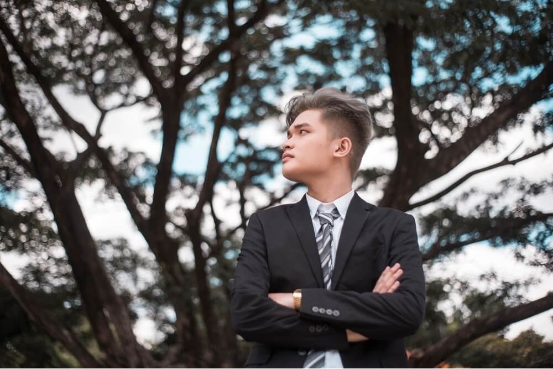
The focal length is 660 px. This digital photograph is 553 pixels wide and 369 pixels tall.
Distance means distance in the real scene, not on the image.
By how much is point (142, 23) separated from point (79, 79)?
1.11 metres

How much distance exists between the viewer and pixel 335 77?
7.20m

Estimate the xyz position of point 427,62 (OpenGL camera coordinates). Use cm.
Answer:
(155, 125, -677)

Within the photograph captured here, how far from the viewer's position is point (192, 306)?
658cm

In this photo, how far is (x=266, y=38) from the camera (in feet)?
23.2

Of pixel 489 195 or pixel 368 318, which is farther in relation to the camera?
pixel 489 195

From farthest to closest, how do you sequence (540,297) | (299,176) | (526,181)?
1. (526,181)
2. (540,297)
3. (299,176)

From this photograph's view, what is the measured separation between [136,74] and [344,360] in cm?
649

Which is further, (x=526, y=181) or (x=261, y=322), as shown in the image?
(x=526, y=181)

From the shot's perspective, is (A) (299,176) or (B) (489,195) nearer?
(A) (299,176)

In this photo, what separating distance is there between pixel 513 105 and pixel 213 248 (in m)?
3.50

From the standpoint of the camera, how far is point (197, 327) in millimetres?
6625

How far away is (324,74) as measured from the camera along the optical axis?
24.0 feet

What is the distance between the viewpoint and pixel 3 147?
621 cm

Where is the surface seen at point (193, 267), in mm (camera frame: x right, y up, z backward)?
(-1164, -1160, -9234)

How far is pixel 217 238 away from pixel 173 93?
6.39 feet

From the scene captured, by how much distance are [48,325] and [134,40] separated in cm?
259

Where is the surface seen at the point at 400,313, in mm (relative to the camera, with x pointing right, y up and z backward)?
(336, -349, -1788)

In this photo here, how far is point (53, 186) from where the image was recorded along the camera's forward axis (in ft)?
18.5

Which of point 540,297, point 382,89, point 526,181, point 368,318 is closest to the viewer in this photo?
point 368,318

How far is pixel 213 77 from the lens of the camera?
7.82 metres

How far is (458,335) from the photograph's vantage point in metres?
5.01

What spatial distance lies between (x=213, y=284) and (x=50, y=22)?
3.37 m
